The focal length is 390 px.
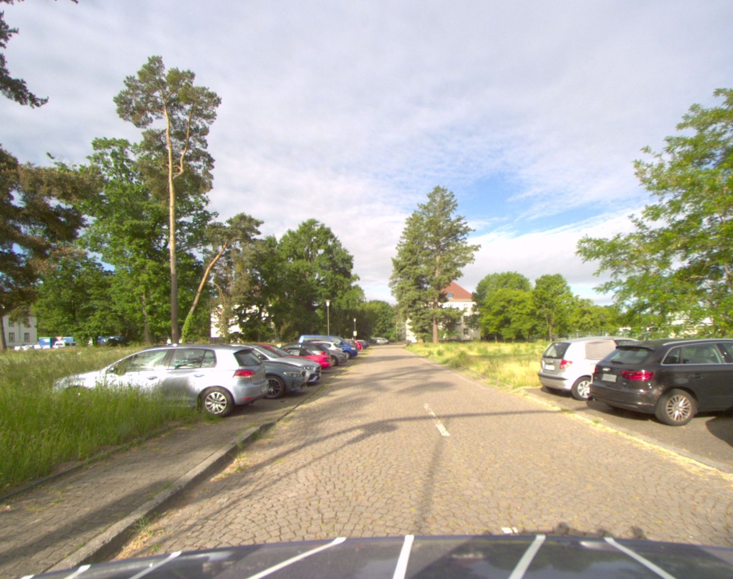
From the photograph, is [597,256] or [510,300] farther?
[510,300]

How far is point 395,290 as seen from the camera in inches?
3065

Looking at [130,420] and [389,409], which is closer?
[130,420]

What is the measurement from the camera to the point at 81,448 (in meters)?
4.99

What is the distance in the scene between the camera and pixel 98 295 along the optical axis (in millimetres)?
74032

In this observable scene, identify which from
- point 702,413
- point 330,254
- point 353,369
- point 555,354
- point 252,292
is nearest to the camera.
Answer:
point 702,413

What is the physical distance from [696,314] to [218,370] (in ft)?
39.0

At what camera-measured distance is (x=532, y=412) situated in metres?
7.86

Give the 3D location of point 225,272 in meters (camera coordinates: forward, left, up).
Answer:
(58.34, 19.39, 1.98)

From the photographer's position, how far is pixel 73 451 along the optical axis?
186 inches

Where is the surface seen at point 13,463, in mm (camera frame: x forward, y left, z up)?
(4349, 3680, -1861)

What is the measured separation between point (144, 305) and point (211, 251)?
35.5ft

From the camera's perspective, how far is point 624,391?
5983mm

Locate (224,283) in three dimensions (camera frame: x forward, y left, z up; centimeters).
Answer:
(5815, 1954, 43)

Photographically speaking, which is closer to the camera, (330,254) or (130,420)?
(130,420)

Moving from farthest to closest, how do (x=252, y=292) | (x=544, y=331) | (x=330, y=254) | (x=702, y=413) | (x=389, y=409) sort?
(x=330, y=254)
(x=252, y=292)
(x=544, y=331)
(x=389, y=409)
(x=702, y=413)

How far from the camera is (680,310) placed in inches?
397

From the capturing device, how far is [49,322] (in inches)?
2766

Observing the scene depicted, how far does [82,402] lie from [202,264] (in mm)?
59745

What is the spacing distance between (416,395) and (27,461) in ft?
26.6

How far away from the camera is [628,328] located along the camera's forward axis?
496 inches

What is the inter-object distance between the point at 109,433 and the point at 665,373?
331 inches

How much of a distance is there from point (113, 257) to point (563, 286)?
62.1 metres
